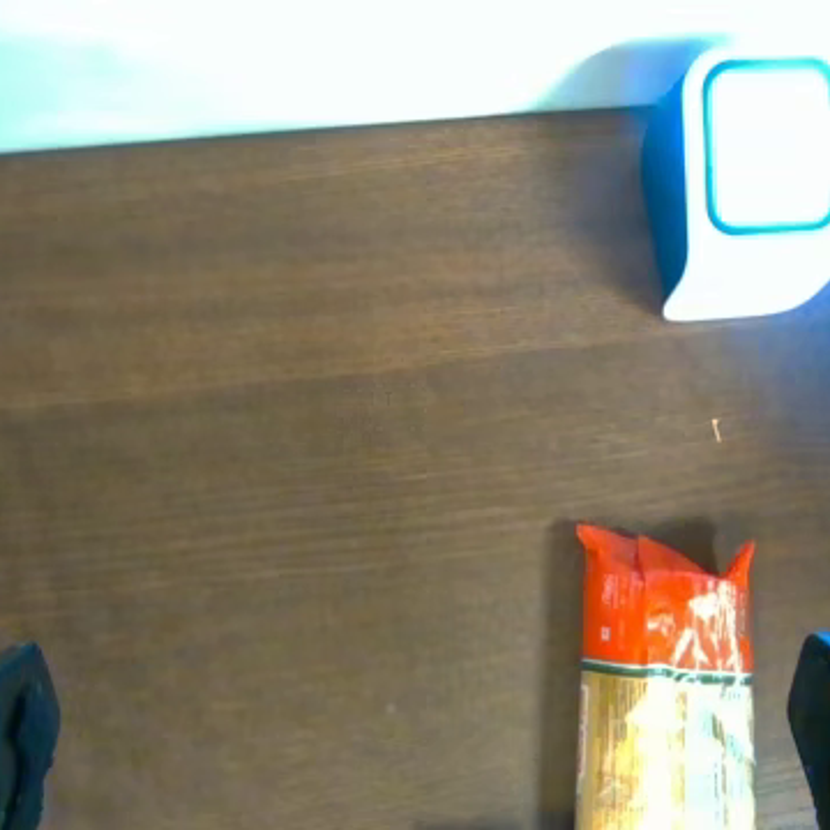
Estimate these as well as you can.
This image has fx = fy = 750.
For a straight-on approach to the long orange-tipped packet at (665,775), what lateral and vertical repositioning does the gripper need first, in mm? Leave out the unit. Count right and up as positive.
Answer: [109, -229]
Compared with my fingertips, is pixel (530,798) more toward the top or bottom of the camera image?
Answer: bottom
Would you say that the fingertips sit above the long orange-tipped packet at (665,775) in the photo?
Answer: yes
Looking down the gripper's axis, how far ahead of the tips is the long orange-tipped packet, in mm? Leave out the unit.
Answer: 166
